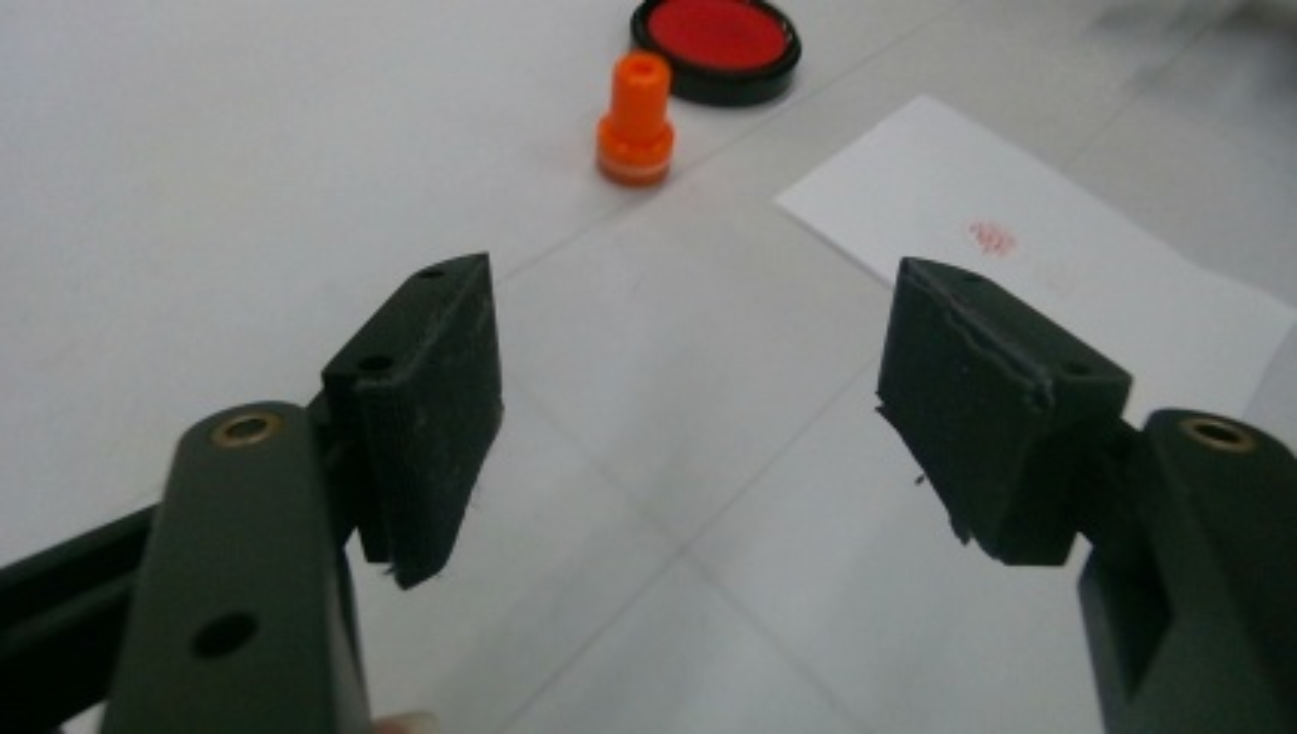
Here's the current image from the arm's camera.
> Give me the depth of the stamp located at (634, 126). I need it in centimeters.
around 20.7 centimeters
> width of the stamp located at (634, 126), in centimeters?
around 2.0 centimeters
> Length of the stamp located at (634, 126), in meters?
around 0.040 meters
